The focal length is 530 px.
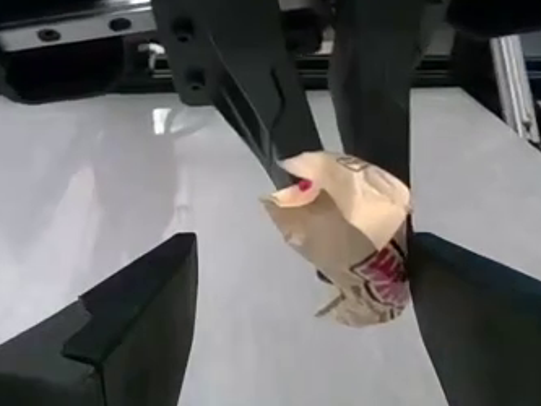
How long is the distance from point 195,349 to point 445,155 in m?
0.278

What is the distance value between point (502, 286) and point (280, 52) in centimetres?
7.6

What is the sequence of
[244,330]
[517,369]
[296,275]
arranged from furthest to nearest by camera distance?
[296,275] → [244,330] → [517,369]

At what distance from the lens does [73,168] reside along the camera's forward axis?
383 mm

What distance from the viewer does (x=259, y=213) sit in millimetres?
350

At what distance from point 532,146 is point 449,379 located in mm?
423

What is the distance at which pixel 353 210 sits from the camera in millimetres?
89

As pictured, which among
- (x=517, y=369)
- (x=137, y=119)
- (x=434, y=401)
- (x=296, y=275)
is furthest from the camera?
(x=137, y=119)

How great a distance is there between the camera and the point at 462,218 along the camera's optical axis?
0.362 meters

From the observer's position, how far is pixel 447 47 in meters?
0.563

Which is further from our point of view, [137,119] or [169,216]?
[137,119]

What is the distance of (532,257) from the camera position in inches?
13.00

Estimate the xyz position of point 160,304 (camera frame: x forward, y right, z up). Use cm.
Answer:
(7.8, -1.6, -1.5)

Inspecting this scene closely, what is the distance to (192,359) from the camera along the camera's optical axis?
0.819 feet

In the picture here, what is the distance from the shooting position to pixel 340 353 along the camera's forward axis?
0.259 metres

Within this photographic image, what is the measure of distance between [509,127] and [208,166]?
286 millimetres

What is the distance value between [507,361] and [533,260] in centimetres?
28.4

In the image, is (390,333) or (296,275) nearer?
(390,333)

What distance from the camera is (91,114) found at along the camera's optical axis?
462 millimetres

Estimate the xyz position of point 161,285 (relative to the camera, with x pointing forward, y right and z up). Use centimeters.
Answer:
(8.0, -1.6, -1.2)

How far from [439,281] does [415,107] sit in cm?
44.8

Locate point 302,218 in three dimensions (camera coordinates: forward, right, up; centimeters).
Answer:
(9.4, 0.6, -0.3)

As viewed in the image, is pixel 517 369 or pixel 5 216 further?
pixel 5 216
